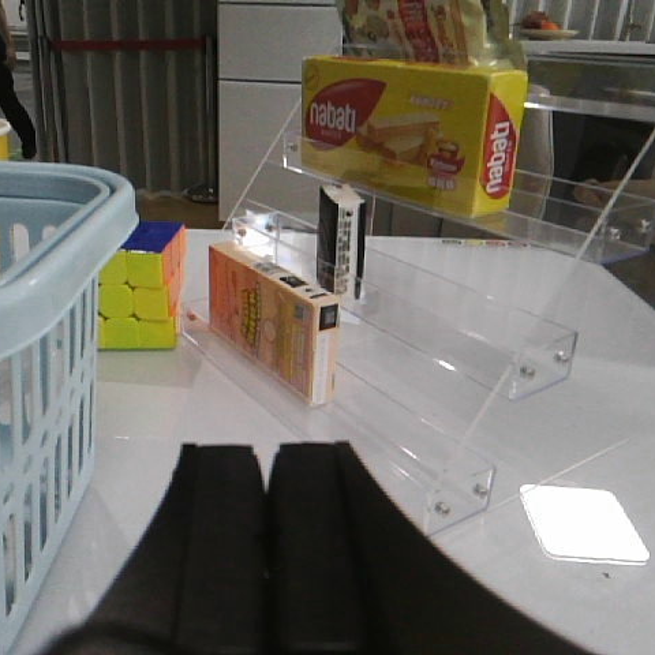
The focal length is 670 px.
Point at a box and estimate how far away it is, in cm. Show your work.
Pixel: (416, 133)
Edges: (406, 200), (416, 64)
Span in pixels = sqrt((416 - 406)^2 + (200 - 64)^2) = 136 px
Real span ≈ 9.2 cm
Depth = focal length * real span / span in pixels = 670 * 9.2 / 136 = 45.3 cm
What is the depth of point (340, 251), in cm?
48.1
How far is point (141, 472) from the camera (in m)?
0.43
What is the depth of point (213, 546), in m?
0.09
